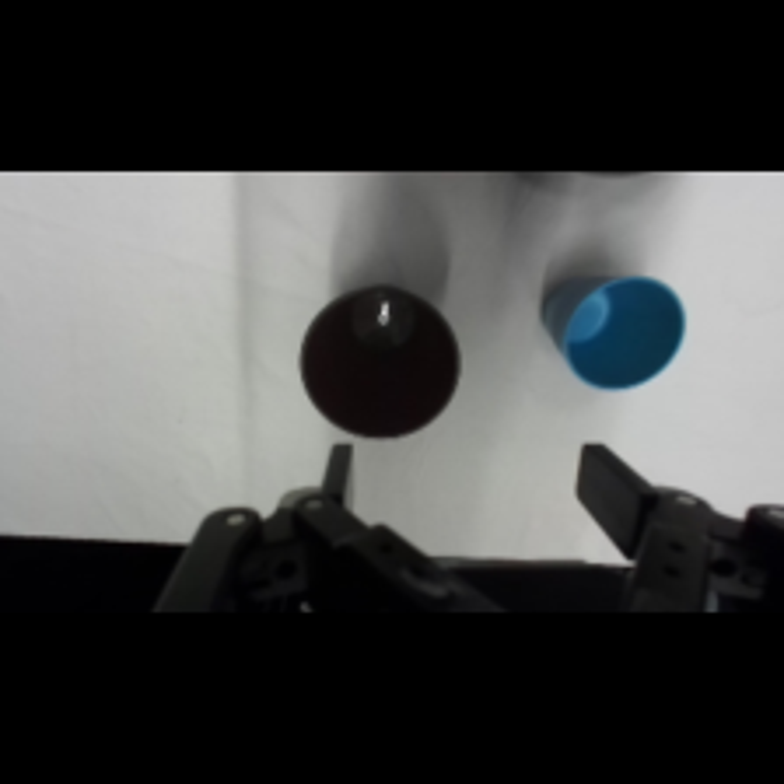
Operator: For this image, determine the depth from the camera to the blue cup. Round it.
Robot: 35cm, roughly.
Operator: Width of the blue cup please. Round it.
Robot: Something like 8cm.
